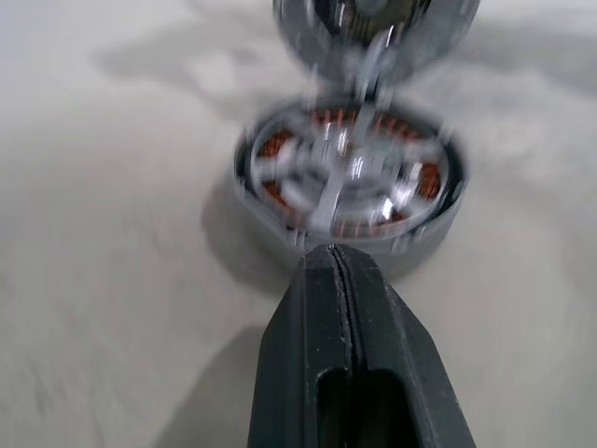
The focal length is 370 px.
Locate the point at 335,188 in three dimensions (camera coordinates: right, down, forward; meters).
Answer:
(0.015, -0.015, 0.147)

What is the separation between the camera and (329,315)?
0.065m

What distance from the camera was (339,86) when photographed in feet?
0.576

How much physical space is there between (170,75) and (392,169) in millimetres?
181

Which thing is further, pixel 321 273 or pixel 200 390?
pixel 200 390

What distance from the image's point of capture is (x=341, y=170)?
15.2cm

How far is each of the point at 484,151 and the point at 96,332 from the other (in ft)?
0.658

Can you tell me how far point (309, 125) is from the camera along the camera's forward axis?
6.60 inches

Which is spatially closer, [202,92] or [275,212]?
[275,212]

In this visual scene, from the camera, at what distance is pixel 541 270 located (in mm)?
148

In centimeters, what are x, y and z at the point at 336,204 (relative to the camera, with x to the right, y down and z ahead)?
(1.5, -0.8, 14.2)

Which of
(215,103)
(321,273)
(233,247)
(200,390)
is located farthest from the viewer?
(215,103)

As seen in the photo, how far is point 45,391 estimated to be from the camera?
0.395ft

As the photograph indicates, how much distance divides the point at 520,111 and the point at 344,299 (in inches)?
8.55

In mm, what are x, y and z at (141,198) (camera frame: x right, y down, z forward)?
(-75, -13, 177)

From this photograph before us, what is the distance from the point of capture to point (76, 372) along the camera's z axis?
4.88 inches

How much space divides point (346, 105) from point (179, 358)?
0.422ft

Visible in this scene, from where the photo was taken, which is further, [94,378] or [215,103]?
[215,103]

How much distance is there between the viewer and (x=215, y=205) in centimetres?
17.2

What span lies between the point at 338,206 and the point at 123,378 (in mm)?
96

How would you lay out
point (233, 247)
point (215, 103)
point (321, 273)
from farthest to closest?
point (215, 103)
point (233, 247)
point (321, 273)

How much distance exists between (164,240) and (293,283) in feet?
0.322

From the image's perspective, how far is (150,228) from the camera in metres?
0.165
